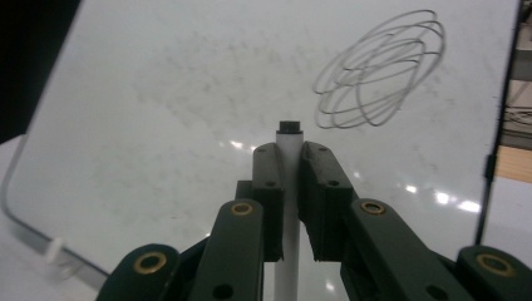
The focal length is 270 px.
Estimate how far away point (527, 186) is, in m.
0.28
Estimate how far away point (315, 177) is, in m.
0.08
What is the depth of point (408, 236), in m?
0.06
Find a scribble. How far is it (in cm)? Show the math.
Location: (367, 80)
Edge pixels: (316, 123), (442, 27)
Size in pixels = sqrt((442 - 316)^2 + (123 - 27)^2) = 158 px
Actual size: about 9.4 cm
Depth = focal length * actual size / size in pixels = 270 * 9.4 / 158 = 16.1 cm
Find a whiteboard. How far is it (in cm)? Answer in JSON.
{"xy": [183, 74], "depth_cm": 22.8}
